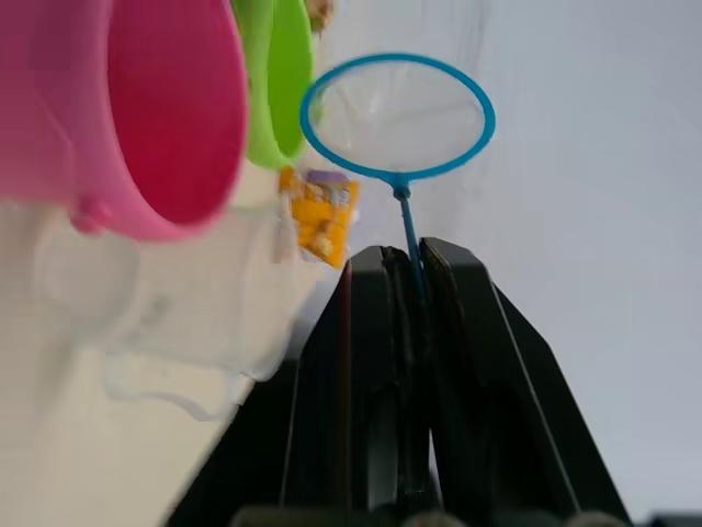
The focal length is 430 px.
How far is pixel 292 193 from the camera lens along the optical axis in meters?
0.459

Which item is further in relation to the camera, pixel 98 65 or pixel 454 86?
pixel 454 86

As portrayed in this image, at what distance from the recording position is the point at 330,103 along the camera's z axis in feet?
0.584

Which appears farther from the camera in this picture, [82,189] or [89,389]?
[89,389]

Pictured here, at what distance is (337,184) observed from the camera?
48.6 cm

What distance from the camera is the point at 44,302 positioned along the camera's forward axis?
7.79 inches

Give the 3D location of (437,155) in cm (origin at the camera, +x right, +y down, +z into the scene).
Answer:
(3.2, -3.9, 15.9)

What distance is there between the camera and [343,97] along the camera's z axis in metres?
0.179

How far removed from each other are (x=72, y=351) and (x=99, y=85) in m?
0.162

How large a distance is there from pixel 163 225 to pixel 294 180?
320mm

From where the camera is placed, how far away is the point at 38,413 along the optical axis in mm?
204

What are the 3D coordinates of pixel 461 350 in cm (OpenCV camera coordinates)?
(1.5, 1.3, 6.0)

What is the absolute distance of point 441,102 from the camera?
0.175 m

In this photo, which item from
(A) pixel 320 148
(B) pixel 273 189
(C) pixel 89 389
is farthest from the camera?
(B) pixel 273 189

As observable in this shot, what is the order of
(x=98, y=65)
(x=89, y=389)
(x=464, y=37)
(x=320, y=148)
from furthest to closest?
(x=464, y=37)
(x=89, y=389)
(x=320, y=148)
(x=98, y=65)

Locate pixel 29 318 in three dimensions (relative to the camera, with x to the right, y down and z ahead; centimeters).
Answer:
(-14.6, 2.7, 19.2)

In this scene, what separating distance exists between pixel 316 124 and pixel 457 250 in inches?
4.42

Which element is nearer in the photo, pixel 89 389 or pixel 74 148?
pixel 74 148

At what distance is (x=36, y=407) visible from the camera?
20.3cm

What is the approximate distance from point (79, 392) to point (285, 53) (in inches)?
10.37

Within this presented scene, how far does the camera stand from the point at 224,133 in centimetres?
18.9

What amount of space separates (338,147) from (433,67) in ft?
0.208

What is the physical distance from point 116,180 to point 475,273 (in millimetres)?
105
